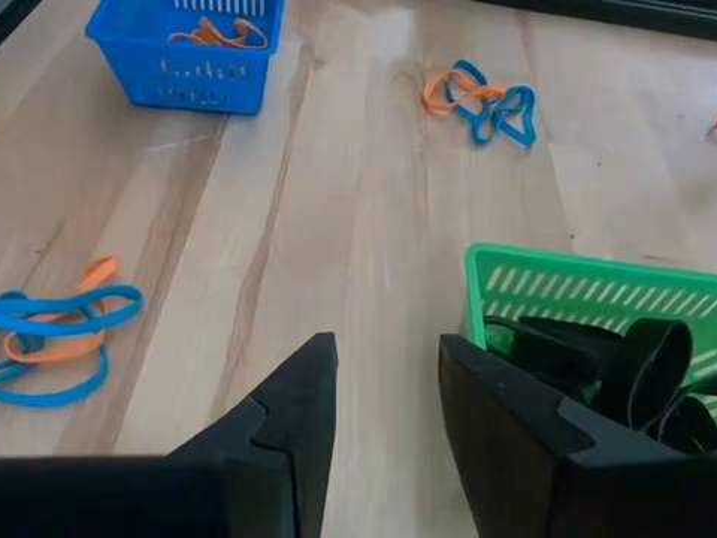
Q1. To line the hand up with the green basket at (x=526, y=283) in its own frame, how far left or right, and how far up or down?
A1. Right: 78 millimetres; down: 32 millimetres

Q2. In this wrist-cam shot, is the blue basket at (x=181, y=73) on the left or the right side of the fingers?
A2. Left

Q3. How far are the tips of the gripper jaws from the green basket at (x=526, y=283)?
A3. 147 millimetres

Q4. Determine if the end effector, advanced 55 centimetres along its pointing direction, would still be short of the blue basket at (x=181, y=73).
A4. No

